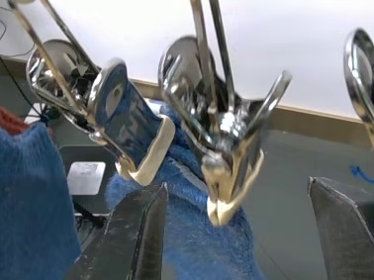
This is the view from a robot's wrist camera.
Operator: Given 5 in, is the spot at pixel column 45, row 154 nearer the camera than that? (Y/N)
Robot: N
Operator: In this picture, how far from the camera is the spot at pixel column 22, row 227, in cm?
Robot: Depth: 21 cm.
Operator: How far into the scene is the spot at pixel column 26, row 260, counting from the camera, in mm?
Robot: The camera is 211 mm from the spot at pixel column 26, row 260.
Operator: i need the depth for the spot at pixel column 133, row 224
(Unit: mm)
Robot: Looks like 76 mm.
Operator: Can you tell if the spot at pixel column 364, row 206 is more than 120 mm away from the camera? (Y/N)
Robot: N
